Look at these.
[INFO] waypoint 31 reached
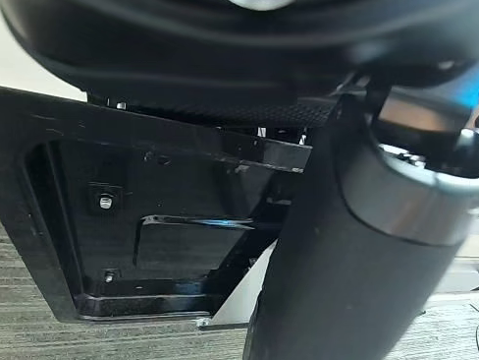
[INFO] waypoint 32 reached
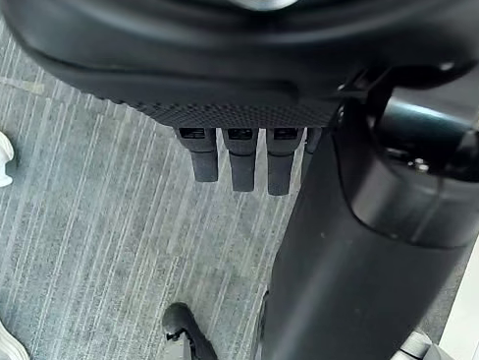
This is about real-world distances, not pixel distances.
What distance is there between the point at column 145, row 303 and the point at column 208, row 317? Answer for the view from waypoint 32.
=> About 5.1 inches apart.
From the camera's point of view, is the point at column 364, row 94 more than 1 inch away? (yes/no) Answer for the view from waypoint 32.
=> Yes
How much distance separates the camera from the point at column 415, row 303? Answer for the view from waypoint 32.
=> Looks like 2.6 inches.
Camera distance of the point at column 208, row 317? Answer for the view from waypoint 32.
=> Somewhere near 24.1 inches.
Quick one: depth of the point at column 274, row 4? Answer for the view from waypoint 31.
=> It's 1.8 inches away.
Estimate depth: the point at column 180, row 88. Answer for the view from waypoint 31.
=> 2.4 inches from the camera.
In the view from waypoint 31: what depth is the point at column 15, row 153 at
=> 4.6 inches.
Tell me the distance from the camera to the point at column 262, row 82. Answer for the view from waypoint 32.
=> The camera is 2.4 inches from the point at column 262, row 82.
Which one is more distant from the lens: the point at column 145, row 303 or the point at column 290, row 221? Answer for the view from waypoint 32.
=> It's the point at column 145, row 303.
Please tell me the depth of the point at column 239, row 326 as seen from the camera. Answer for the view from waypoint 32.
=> Roughly 24.0 inches.
